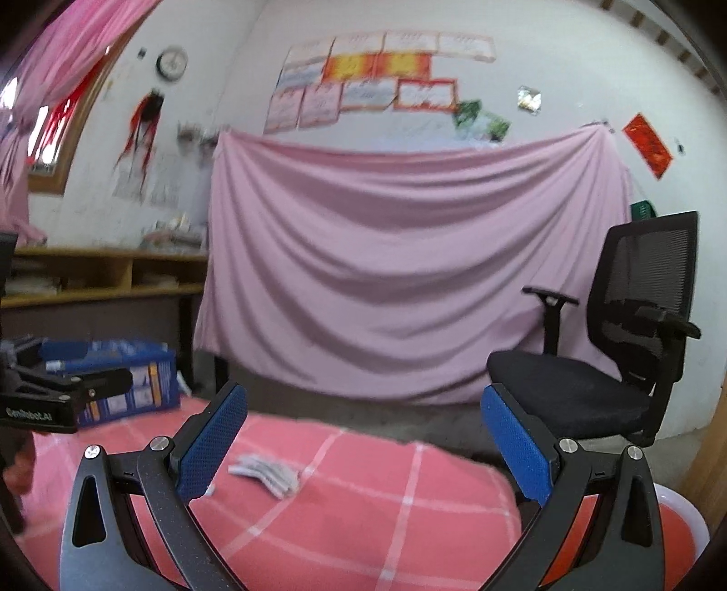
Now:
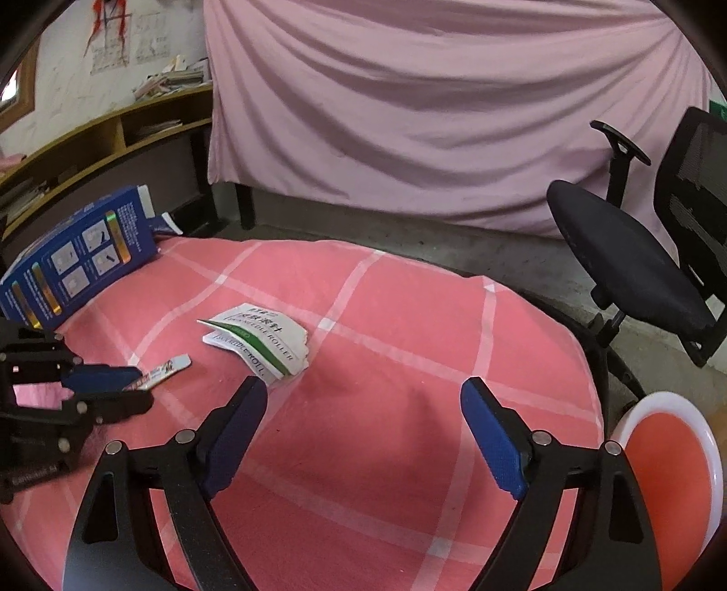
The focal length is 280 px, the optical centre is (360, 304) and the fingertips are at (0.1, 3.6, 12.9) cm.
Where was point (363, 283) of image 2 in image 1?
[332, 447]
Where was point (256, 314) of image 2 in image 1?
[266, 460]
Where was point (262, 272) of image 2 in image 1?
[265, 437]
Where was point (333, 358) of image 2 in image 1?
[314, 487]
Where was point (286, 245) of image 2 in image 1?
[279, 421]
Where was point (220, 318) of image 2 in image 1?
[241, 460]
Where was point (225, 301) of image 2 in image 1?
[241, 450]
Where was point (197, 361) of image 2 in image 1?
[221, 487]
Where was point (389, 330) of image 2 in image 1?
[350, 474]
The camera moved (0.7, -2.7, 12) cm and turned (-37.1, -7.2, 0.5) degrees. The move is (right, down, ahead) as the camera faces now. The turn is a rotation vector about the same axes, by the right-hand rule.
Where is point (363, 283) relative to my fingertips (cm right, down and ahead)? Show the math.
In image 1: (332, 447)
Lens distortion: too large to triangulate
Depth ≈ 21.1 cm
Right of the camera = (x − centre x) × depth ÷ focal length = (363 − 360) × 21.1 ÷ 280 = 0.2 cm
Down from the camera = (y − centre y) × depth ÷ focal length = (283 − 304) × 21.1 ÷ 280 = -1.6 cm
Offset = (right, down, depth) − fingertips = (0.2, -1.6, 21.1) − (0.1, 3.6, 12.9) = (0.1, -5.2, 8.2) cm
Is that point where the fingertips would close? no
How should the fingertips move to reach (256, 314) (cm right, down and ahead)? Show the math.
In image 1: (266, 460)
Lens distortion: too large to triangulate
Depth ≈ 17.0 cm
Right of the camera ≈ -6.6 cm
Down from the camera ≈ 0.7 cm
Offset = (right, down, depth) − fingertips = (-6.6, 0.7, 17.0) − (0.1, 3.6, 12.9) = (-6.7, -2.9, 4.1) cm
Is that point where the fingertips would close? no
